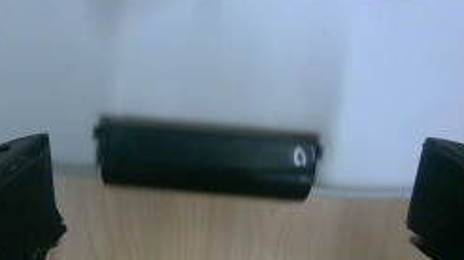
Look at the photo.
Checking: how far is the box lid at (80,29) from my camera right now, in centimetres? 12 centimetres
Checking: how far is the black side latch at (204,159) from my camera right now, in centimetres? 13 centimetres
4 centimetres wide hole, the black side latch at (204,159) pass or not yep
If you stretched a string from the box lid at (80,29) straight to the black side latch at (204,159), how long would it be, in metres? 0.05 metres
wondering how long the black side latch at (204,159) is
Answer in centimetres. 7 centimetres
